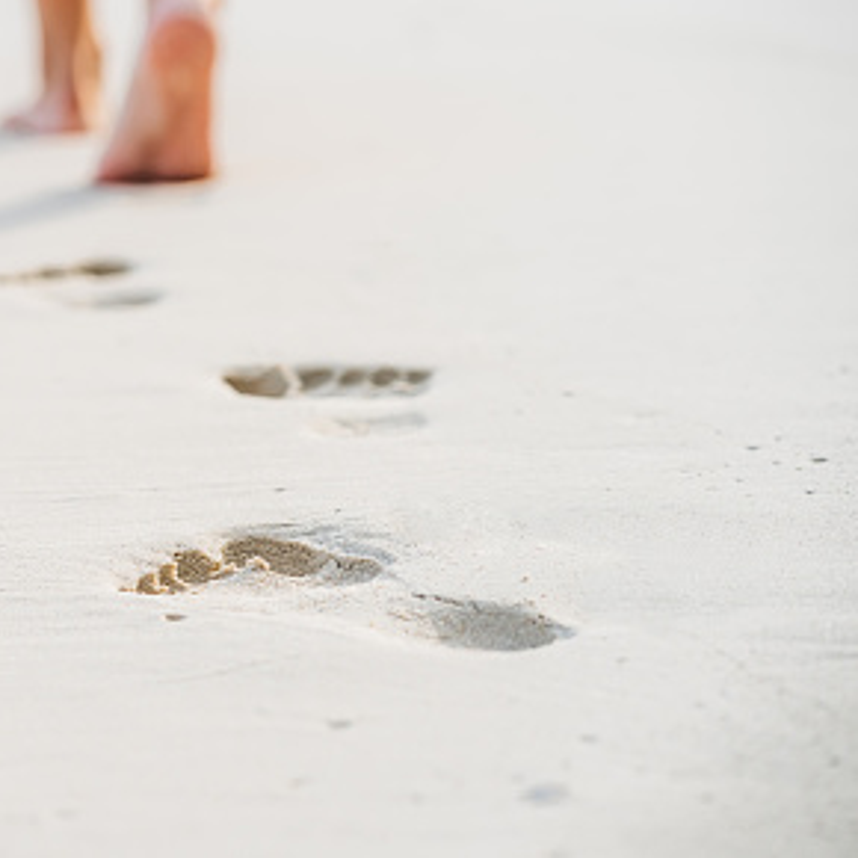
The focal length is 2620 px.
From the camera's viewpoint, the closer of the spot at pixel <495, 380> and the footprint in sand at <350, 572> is the footprint in sand at <350, 572>.
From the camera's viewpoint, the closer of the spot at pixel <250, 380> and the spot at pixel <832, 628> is the spot at pixel <832, 628>.
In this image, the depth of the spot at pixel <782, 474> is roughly 1.50 m.
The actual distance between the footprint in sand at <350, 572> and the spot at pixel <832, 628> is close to 0.25 m.
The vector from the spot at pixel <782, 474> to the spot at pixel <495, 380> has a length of 0.24 m.
